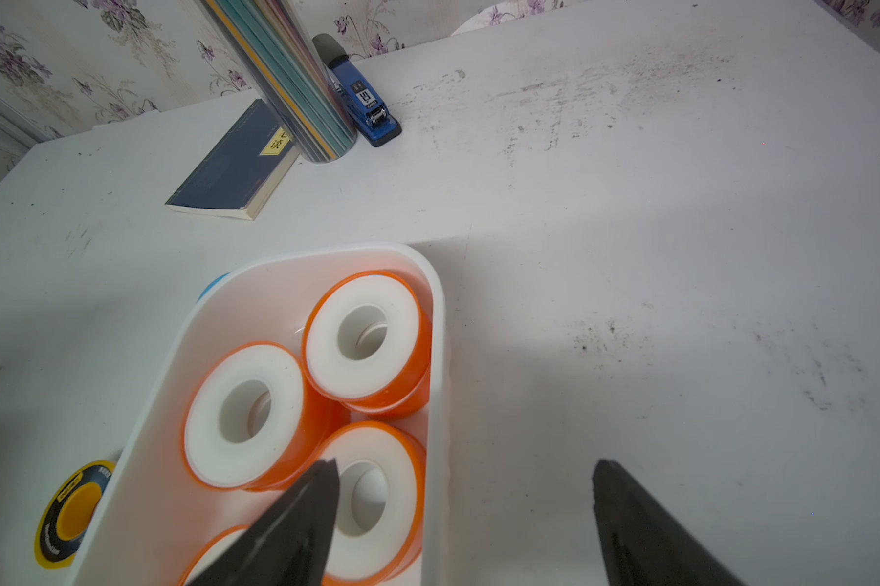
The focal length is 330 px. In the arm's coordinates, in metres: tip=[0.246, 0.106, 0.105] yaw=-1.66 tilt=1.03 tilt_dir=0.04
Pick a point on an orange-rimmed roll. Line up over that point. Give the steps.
Orange-rimmed roll: at (378, 381)
Going straight down, the gripper lands at: (498, 492)
Gap right in the picture ≈ -0.052 m
Gap up in the picture ≈ 0.044 m
Picture right, in the arm's axes = (cos(yaw), sin(yaw)) = (cos(-1.66), sin(-1.66)) = (-0.089, -0.996)
Picture up, in the arm's axes = (-sin(yaw), cos(yaw)) = (0.996, -0.089)
Move = gap right * picture right + gap up * picture up = -0.052 * (-0.089, -0.996) + 0.044 * (0.996, -0.089) = (0.048, 0.048) m
Target = tip + move = (0.246, 0.106) + (0.048, 0.048) = (0.294, 0.154) m
Length of the move = sqrt(0.048^2 + 0.048^2) = 0.068 m
Lined up already (within 0.02 m)? 0.068 >= 0.02, so no
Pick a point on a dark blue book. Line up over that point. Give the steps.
Dark blue book: at (231, 184)
Going straight down, the gripper lands at: (498, 492)
Gap right in the picture ≈ -0.277 m
Gap up in the picture ≈ 0.274 m
Picture right, in the arm's axes = (cos(yaw), sin(yaw)) = (cos(-1.66), sin(-1.66)) = (-0.089, -0.996)
Picture up, in the arm's axes = (-sin(yaw), cos(yaw)) = (0.996, -0.089)
Move = gap right * picture right + gap up * picture up = -0.277 * (-0.089, -0.996) + 0.274 * (0.996, -0.089) = (0.298, 0.252) m
Target = tip + move = (0.246, 0.106) + (0.298, 0.252) = (0.544, 0.358) m
Length of the move = sqrt(0.298^2 + 0.252^2) = 0.390 m
Lined up already (within 0.02 m)? 0.390 >= 0.02, so no
